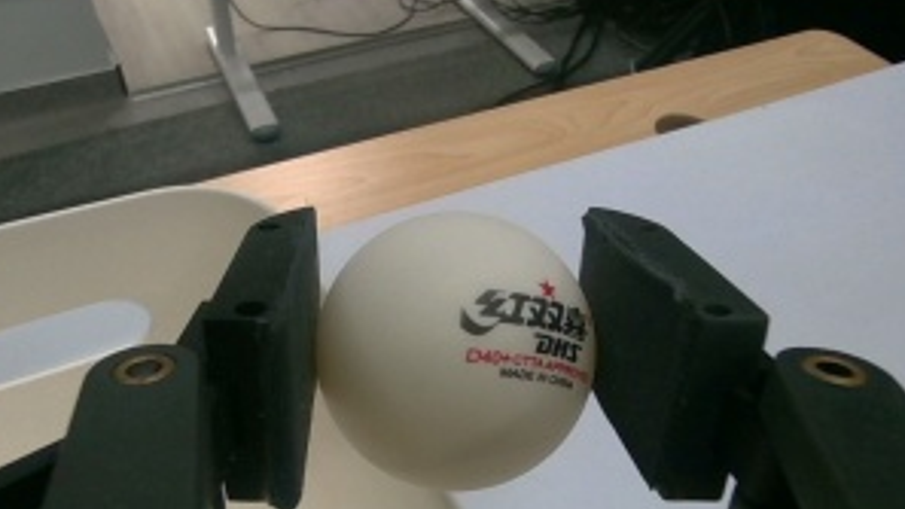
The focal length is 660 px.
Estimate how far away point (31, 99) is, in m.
1.609
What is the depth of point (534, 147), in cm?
50.3
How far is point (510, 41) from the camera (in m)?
1.893
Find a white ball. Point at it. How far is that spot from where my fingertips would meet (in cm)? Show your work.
Where the fingertips would meet: pixel (437, 291), depth: about 10.8 cm
White ball: pixel (455, 321), depth: about 9.6 cm
Forward = object depth - fingertip depth = 9.6 - 10.8 = -1.2 cm
Right of the fingertips: about 0.2 cm
Down from the fingertips: about 0.5 cm
Total distance = sqrt(forward^2 + right^2 + down^2) = sqrt((-1.2)^2 + 0.2^2 + 0.5^2) = 1.3 cm
